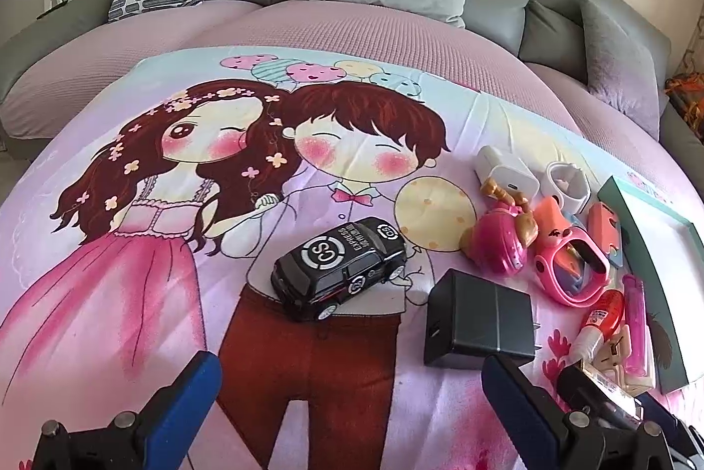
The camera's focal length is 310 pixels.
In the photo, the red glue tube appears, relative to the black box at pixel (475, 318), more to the right.
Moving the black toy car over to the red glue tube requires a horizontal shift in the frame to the right.
